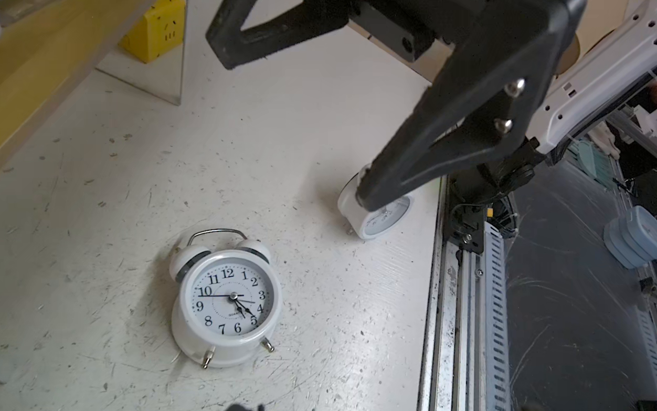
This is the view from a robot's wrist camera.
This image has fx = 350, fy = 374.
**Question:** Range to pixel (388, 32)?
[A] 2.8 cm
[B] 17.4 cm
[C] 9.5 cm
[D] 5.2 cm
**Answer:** B

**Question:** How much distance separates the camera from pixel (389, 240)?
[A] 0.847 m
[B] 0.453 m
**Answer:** B

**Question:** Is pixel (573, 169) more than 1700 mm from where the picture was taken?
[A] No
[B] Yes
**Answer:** A

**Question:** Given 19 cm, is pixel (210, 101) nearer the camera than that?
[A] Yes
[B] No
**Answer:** B

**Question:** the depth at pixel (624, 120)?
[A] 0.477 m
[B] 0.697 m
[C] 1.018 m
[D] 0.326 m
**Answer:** C

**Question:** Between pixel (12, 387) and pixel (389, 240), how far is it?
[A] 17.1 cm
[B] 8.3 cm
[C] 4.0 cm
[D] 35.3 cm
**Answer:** D

